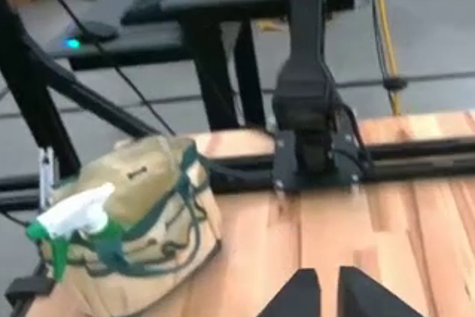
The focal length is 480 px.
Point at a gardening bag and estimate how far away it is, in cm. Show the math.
Location: (124, 274)
Endpoints: (66, 270), (207, 176)
Span in the image = √((207 - 66)² + (270 - 176)²) = 169 px
Actual span ≈ 18.3 cm
Distance from the camera = focal length · actual span / span in the image = 480 · 18.3 / 169 = 52.0 cm
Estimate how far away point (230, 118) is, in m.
1.243
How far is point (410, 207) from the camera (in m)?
0.655
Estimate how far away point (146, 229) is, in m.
0.483
